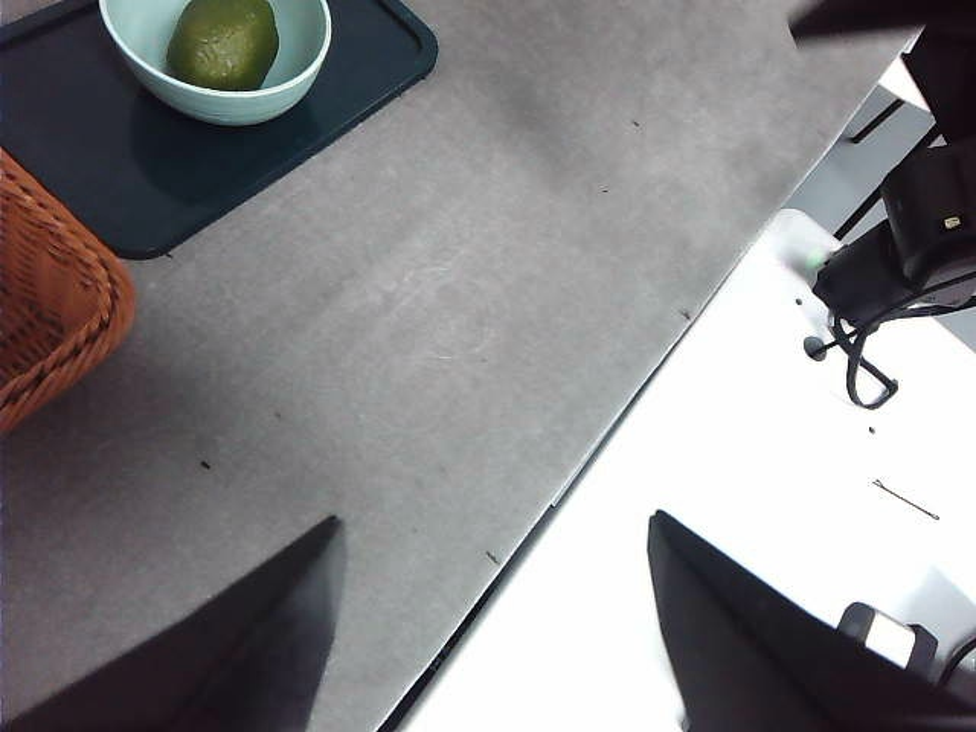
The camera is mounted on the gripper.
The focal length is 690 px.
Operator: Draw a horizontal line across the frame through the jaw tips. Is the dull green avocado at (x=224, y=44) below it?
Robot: no
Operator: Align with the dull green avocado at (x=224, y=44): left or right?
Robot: left
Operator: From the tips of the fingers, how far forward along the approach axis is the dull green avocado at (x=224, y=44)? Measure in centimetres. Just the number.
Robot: 33.5
